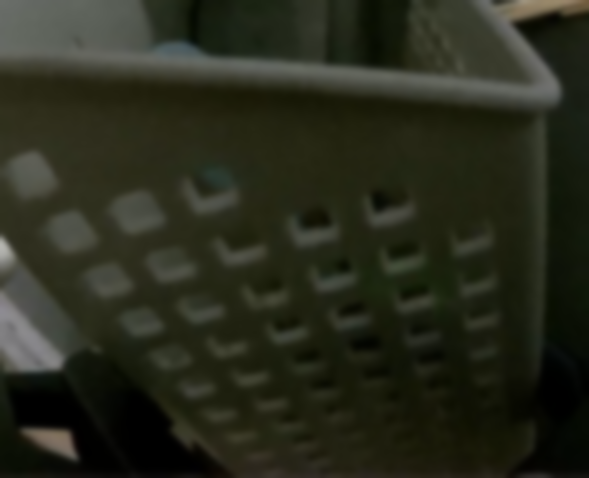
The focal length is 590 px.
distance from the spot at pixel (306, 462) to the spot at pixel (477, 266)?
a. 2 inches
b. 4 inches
a
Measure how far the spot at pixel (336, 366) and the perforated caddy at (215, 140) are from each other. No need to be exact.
2 inches.
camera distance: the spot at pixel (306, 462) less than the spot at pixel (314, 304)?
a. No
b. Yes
a
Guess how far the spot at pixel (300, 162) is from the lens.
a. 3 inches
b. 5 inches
a
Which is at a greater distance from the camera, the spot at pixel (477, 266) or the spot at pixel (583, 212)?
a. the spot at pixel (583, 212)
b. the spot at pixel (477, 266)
a
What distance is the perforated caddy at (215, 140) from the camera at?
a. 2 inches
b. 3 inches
b
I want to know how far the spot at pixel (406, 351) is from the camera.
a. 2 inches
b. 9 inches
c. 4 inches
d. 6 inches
c
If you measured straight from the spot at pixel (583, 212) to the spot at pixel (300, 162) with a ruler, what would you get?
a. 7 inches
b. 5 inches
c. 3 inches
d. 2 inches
a
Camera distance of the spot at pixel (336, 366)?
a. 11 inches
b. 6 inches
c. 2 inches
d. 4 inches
d
